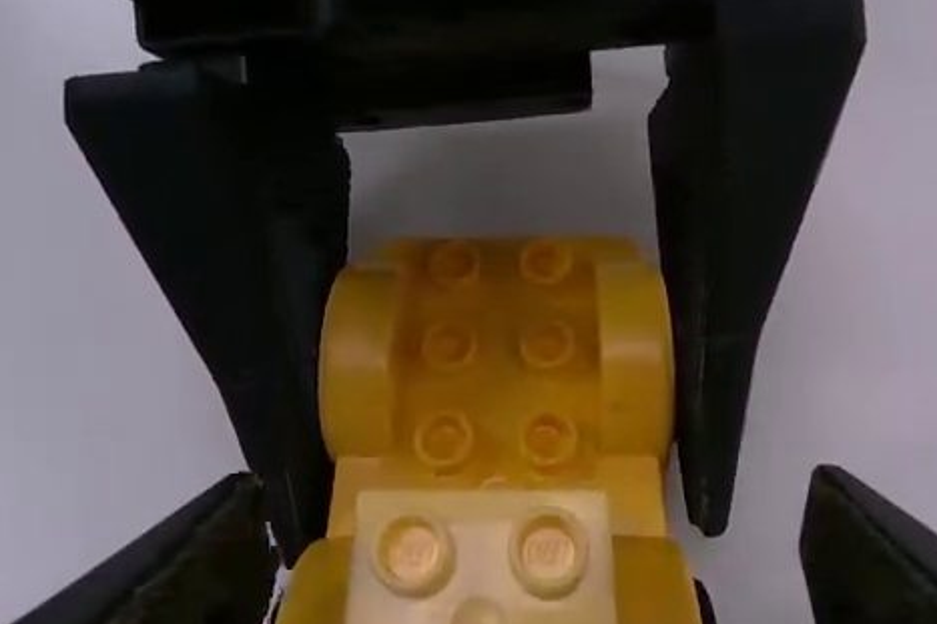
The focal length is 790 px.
Q: What distance separates the pale block seen at (482, 574) from the camera? Round it. Spell it out.
A: ten centimetres
